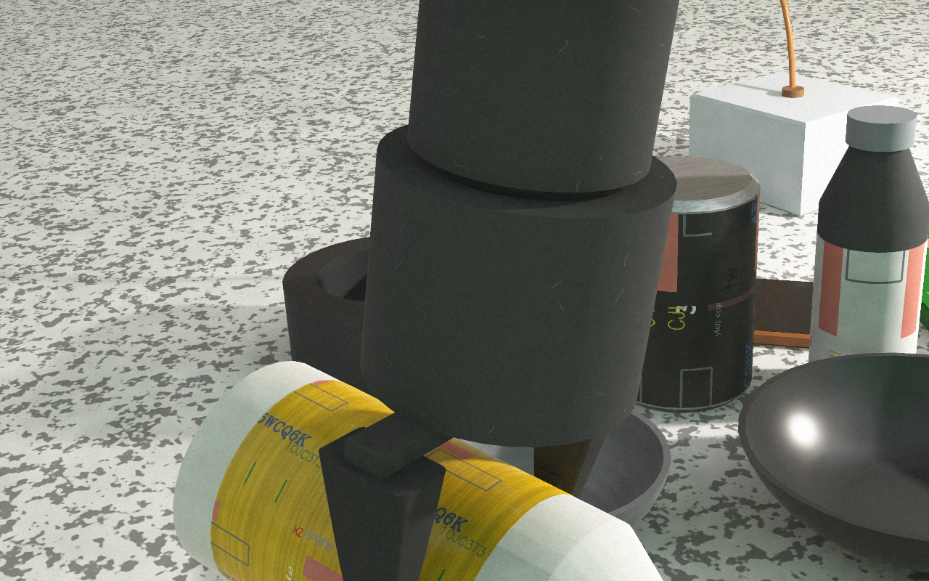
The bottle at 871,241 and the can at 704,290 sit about 77 millimeters from each other.
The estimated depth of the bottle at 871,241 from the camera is 559 millimeters.
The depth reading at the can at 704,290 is 575 millimeters.
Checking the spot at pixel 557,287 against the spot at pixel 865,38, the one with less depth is the spot at pixel 557,287.
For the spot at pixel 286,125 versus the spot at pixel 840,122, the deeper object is the spot at pixel 286,125.
